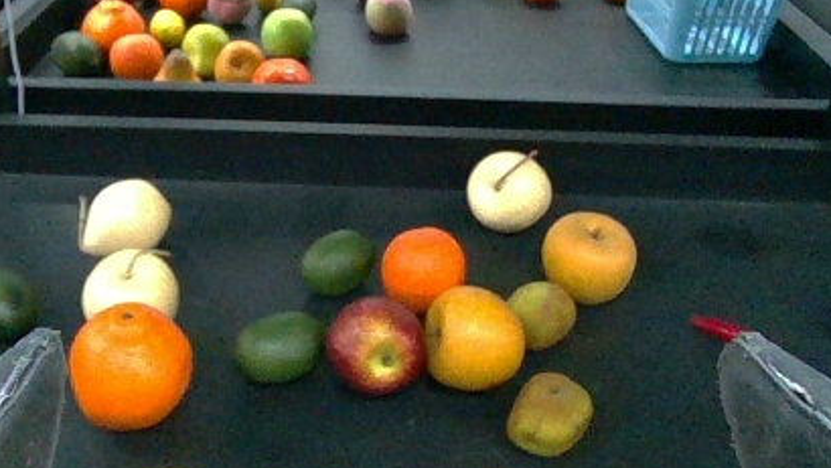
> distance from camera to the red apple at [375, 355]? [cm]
Around 63.0 centimetres
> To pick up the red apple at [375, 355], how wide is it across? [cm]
Around 7.7 centimetres
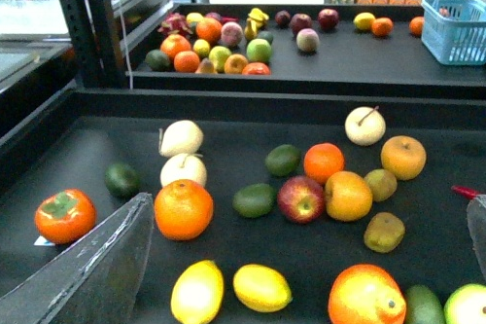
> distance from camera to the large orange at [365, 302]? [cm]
Around 46.1 centimetres
